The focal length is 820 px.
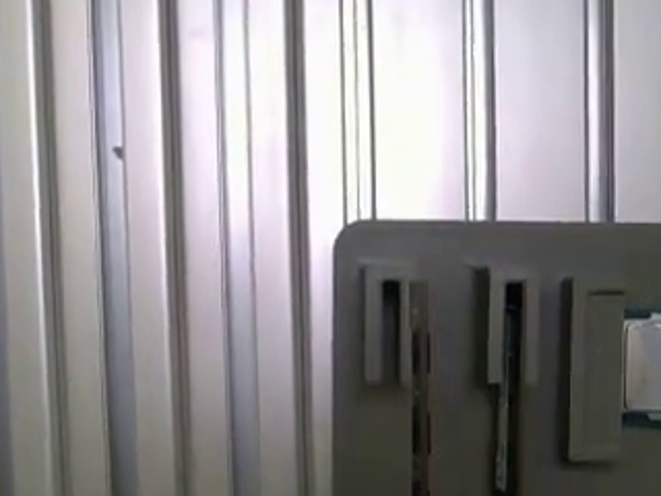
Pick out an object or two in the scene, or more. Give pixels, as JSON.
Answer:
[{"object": "ram", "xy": [420, 445]}]

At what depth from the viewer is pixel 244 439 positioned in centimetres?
26.2

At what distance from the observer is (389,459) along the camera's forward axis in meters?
0.252

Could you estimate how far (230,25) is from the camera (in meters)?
0.270

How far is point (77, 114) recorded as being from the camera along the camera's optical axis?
0.878 ft

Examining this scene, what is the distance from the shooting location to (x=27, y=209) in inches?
10.44

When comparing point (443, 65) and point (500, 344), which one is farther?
point (443, 65)

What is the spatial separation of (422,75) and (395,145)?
0.94 inches

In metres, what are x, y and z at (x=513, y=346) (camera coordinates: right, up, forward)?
(0.055, -0.030, 0.242)

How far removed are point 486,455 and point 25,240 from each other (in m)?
0.162

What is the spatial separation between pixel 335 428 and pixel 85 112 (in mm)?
127

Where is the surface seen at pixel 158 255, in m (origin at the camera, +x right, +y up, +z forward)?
(-0.055, -0.003, 0.265)

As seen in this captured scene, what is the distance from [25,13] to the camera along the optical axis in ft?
0.884

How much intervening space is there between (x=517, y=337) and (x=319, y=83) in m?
0.102

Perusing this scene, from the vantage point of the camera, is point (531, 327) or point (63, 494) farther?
point (63, 494)

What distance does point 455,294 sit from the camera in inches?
10.03

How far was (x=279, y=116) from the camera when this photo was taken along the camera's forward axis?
268mm
